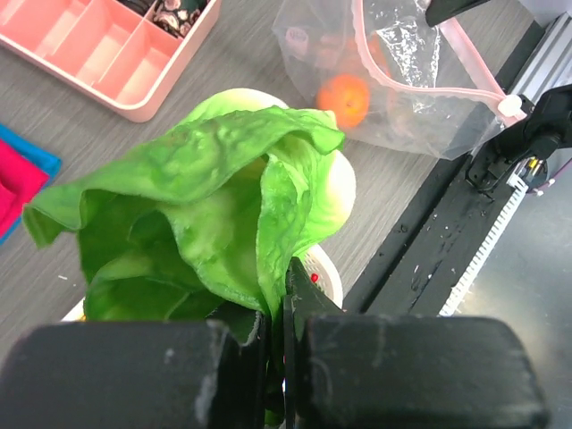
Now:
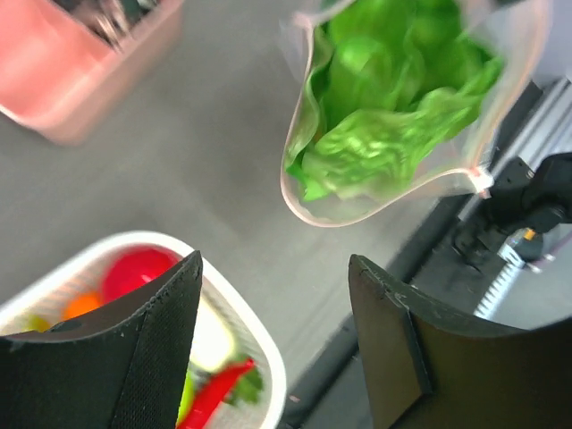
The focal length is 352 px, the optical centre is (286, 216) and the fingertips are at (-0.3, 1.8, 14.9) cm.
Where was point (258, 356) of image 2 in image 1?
[319, 273]
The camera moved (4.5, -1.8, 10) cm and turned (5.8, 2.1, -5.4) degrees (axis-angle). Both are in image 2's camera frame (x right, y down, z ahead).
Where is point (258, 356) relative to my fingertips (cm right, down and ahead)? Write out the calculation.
In image 1: (319, 273)
Lens distortion: small
Without the rotation = (319, 273) rotated by (-5.8, -2.1, 5.4) degrees = (299, 312)
Parallax in y = 312 - 356 = -44 px
Pixels from centre = 312 - 216 = 96 px
Depth = (focal length × move down - pixels from centre × move ahead) / parallax = (352 × (-1.8) - 96 × 10) / (-44) = (-633.6 - 960) / (-44) = -1593.6 / (-44) = 36.2 cm
Right of the camera = (x - centre x) × depth / focal length = (258 - 286) × 36.2 / 352 = -2.9 cm
Down from the camera = (y - centre y) × depth / focal length = (356 - 216) × 36.2 / 352 = 14.4 cm
Offset = (right, down, depth) - fingertips = (-2.9, 14.4, 36.2) - (-0.3, 1.8, 14.9) = (-2.6, 12.6, 21.3) cm
Between the fingers? no
